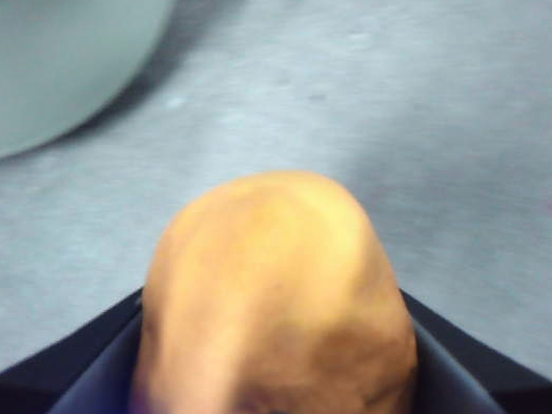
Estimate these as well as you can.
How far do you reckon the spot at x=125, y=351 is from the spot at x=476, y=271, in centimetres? 22.8
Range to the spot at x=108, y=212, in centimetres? 27.9
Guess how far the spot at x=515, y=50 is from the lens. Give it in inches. 12.0
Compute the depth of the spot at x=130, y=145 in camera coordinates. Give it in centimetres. 28.6
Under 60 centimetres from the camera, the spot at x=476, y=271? Yes
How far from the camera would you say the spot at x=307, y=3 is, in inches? 12.0
